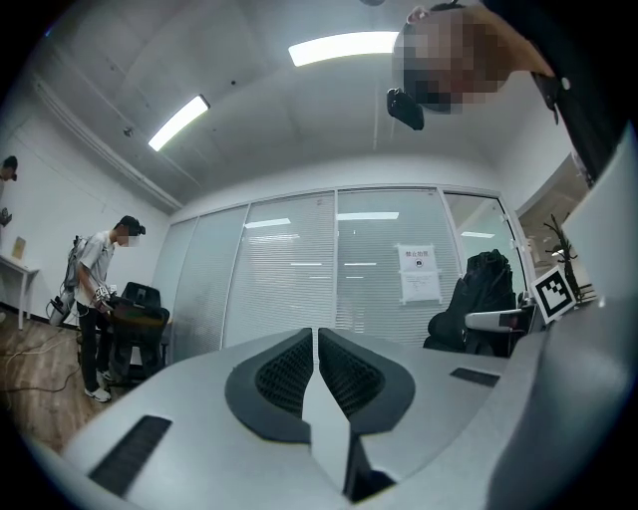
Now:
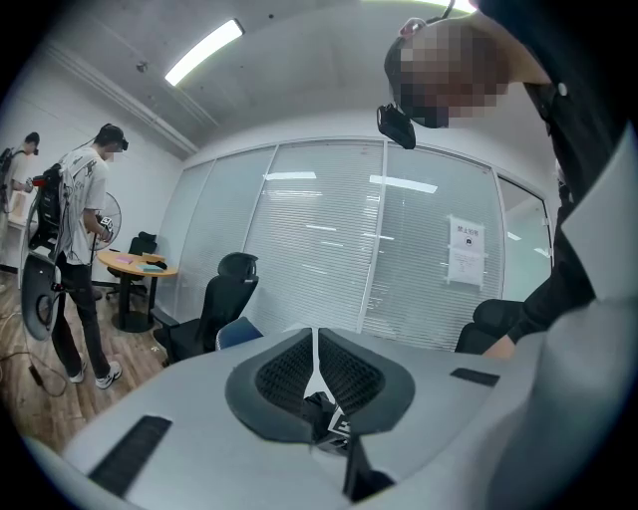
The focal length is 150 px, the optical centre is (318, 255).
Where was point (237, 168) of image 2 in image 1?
[218, 224]
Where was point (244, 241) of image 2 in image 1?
[228, 289]
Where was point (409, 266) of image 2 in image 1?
[366, 293]
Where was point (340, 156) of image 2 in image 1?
[300, 208]
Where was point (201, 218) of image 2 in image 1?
[190, 270]
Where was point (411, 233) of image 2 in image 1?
[364, 265]
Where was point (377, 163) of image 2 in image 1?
[330, 209]
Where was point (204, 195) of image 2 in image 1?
[192, 249]
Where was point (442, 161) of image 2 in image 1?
[386, 195]
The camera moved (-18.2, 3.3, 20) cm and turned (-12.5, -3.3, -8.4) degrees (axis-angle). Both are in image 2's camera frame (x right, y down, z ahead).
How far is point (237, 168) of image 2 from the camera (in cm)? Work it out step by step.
Match in image 1: (218, 224)
Lens distortion: too large to triangulate
Estimated depth ≈ 136.1 cm
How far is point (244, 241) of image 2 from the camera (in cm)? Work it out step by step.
Match in image 1: (228, 289)
Lens distortion: too large to triangulate
Estimated depth ≈ 118.7 cm
